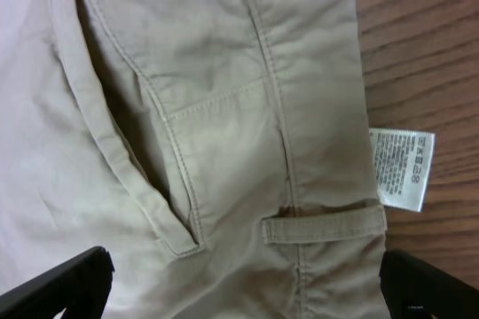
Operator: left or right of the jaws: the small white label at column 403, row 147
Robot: right
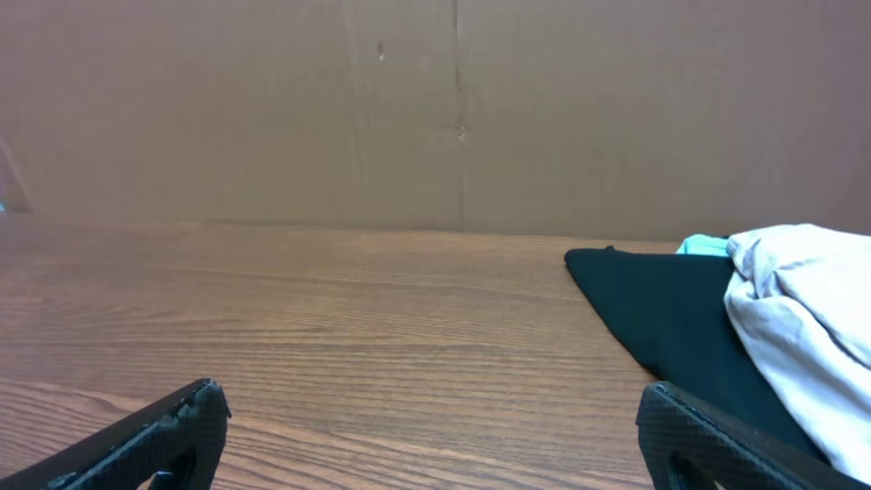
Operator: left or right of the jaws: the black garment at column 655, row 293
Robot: right
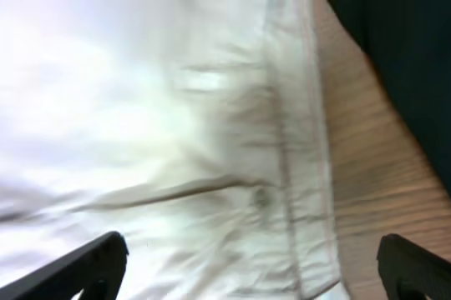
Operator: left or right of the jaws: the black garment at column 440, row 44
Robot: right
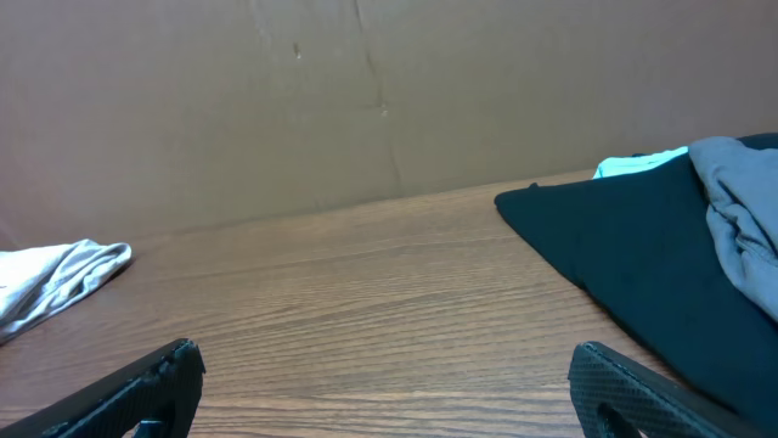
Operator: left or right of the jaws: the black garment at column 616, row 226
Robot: right
